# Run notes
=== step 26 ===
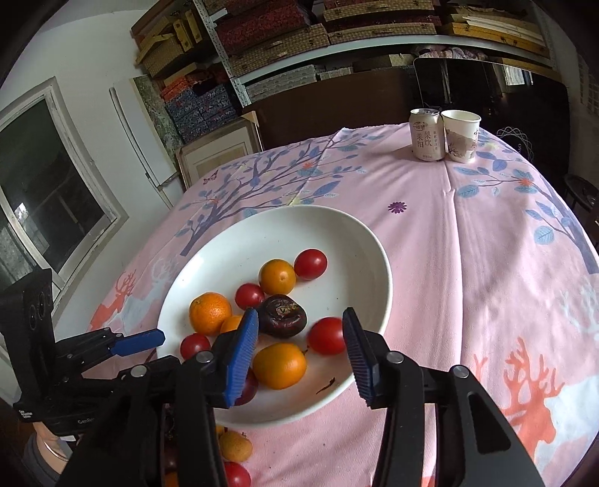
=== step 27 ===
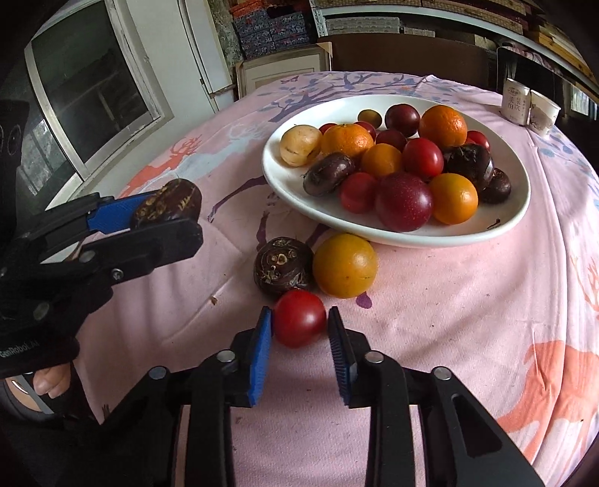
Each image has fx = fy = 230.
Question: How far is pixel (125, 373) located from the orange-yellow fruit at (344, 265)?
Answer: Just about 0.179 m.

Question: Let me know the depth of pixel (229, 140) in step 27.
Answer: About 0.319 m.

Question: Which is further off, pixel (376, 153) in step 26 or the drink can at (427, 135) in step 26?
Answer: Pixel (376, 153) in step 26 is more distant.

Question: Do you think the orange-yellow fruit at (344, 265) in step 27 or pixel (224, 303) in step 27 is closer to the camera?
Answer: Going with the orange-yellow fruit at (344, 265) in step 27.

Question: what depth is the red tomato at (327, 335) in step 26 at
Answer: Depth: 0.165 m.

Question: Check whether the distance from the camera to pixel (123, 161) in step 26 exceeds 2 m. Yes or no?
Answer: No.

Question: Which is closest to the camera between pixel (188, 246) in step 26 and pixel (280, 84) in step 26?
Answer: Pixel (188, 246) in step 26, I think.

